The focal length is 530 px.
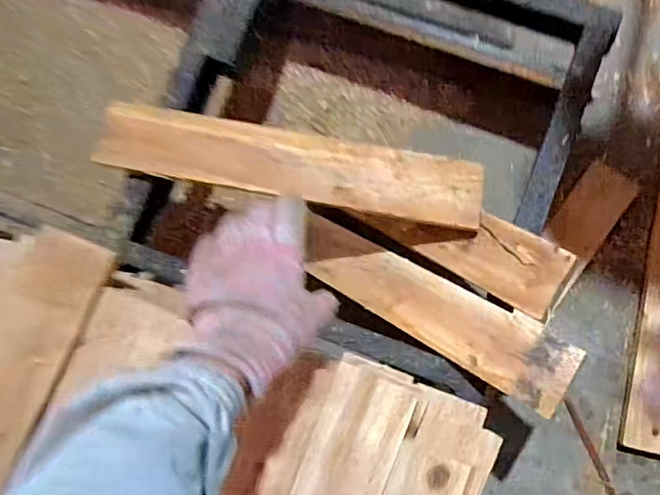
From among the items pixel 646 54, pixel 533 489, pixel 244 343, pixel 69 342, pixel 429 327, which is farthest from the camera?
pixel 646 54

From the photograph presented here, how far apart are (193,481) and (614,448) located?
64.6cm

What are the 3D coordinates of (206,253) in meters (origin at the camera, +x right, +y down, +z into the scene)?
(-0.096, 0.007, 0.457)

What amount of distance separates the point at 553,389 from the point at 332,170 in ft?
1.187

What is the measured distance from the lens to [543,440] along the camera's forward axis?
0.719 meters

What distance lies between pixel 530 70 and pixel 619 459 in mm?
573

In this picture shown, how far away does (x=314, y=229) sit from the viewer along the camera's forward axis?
732 mm

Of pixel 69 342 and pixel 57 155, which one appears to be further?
pixel 57 155

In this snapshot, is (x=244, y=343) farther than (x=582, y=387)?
No

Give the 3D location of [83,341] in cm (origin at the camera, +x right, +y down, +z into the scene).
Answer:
(-22.9, 9.4, 55.1)

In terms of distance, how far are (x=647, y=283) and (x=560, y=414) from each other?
0.235 m

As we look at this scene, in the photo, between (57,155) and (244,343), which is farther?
(57,155)

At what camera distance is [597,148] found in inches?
30.69

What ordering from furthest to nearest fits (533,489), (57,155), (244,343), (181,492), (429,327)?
(57,155) > (533,489) > (429,327) > (244,343) > (181,492)

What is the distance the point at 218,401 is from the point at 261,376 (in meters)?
0.044

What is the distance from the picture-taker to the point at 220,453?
0.333m

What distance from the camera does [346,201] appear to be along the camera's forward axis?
2.148ft

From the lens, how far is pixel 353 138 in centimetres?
85.8

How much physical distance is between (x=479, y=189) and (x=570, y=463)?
436mm

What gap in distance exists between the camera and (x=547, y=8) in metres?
0.658

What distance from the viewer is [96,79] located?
39.23 inches

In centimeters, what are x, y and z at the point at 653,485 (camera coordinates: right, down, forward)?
(46.9, 34.6, 67.1)

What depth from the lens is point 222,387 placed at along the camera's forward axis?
35.3 centimetres
